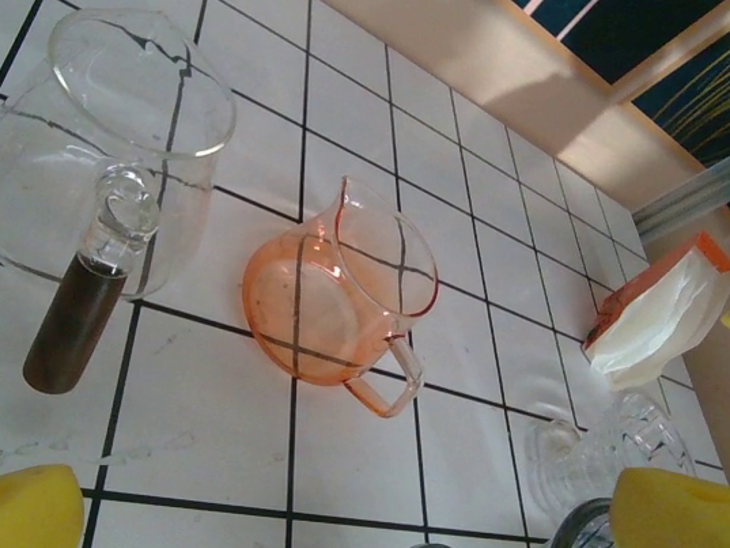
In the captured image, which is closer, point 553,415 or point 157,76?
point 157,76

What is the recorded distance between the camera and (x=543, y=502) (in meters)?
0.415

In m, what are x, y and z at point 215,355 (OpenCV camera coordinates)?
(-0.084, 0.046, 0.298)

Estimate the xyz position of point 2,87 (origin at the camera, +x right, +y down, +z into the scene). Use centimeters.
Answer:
(-20.3, -10.4, 29.3)

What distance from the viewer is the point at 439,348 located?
42.4 centimetres

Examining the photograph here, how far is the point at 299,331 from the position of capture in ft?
1.129

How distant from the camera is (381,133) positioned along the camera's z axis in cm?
51.6

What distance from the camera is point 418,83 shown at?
0.610 meters

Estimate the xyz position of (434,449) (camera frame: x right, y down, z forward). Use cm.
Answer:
(4.8, 12.2, 37.0)

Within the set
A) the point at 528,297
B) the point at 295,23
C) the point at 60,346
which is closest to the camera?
the point at 60,346

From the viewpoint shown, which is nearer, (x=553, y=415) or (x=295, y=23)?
(x=553, y=415)

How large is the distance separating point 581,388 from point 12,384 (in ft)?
1.568

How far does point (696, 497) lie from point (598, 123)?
2.414ft

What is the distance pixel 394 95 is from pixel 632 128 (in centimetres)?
37.2

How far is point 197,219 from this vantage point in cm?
33.4

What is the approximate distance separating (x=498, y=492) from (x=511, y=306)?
0.186 m

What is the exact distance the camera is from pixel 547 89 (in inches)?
26.73

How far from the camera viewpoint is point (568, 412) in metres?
0.496

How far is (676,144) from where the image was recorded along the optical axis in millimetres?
770

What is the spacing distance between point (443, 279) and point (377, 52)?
0.895 feet

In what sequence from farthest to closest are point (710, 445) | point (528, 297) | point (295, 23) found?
point (710, 445)
point (528, 297)
point (295, 23)

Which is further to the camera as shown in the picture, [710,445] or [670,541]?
[710,445]

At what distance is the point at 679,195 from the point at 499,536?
68.0cm
